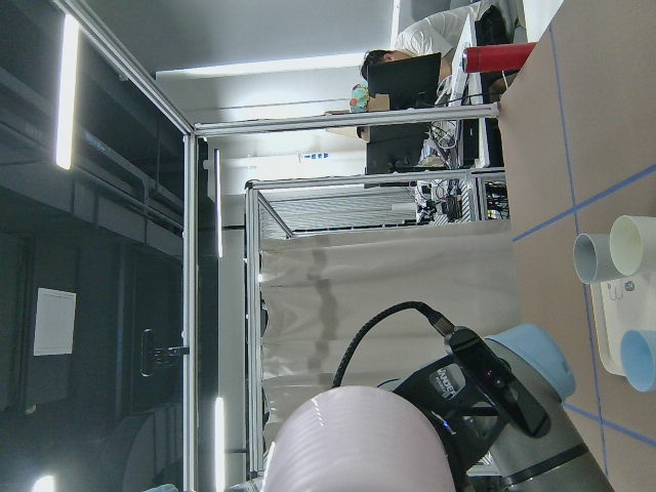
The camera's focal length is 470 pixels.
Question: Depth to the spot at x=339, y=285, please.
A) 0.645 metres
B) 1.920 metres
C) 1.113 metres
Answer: B) 1.920 metres

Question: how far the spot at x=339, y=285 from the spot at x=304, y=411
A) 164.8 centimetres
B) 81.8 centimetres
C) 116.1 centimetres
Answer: A) 164.8 centimetres

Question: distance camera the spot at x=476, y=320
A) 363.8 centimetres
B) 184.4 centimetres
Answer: B) 184.4 centimetres

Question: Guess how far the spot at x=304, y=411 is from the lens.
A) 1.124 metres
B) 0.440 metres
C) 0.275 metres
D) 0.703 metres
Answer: C) 0.275 metres

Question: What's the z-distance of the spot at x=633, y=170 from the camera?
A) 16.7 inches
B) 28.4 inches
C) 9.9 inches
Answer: B) 28.4 inches

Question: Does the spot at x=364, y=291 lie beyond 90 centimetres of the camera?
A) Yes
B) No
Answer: A) Yes

